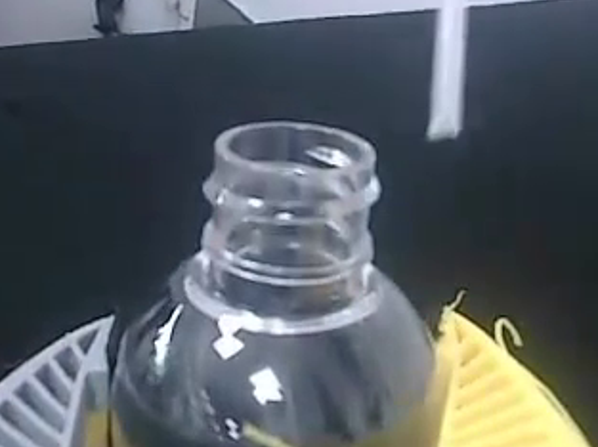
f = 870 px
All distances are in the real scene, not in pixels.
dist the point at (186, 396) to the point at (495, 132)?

Somewhere around 16.7in.

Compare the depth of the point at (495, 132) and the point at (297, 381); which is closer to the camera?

The point at (297, 381), I think.

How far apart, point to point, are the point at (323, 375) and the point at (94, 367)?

Around 1.2in, point to point.

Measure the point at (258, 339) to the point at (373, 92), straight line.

About 17.1in, straight-line.

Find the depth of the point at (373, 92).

The depth is 20.8in.

